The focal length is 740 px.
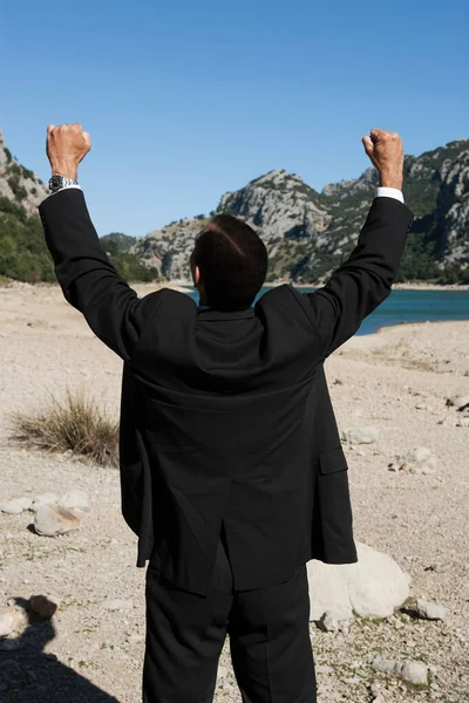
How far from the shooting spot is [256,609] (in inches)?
82.0

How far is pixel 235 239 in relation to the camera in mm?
2004

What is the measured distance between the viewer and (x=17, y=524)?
5.54 m

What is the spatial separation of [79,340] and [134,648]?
14.6 metres

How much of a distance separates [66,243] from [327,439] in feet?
3.08

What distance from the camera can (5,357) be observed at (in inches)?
536

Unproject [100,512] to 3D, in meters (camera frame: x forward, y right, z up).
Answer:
(6.04, -1.10, -1.32)

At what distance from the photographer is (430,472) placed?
7.98 metres

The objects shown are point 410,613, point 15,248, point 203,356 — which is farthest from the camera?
point 15,248

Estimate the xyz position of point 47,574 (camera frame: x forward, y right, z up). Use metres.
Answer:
(4.69, -1.19, -1.42)

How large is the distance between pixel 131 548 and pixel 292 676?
128 inches

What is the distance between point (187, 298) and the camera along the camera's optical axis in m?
2.01

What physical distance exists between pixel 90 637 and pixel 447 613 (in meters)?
2.08

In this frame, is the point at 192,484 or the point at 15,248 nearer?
the point at 192,484

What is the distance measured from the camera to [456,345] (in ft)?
90.9

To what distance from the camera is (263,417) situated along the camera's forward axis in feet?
6.63

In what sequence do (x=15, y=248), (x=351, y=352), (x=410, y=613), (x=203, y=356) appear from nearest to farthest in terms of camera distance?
(x=203, y=356) < (x=410, y=613) < (x=351, y=352) < (x=15, y=248)

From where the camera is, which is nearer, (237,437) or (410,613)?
(237,437)

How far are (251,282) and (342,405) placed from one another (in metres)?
10.1

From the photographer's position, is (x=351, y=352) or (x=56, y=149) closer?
(x=56, y=149)

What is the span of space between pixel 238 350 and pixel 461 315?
54.5 metres

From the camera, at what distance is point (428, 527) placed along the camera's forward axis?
6125 millimetres

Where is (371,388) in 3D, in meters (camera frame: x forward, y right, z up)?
(13.91, 2.57, -0.70)
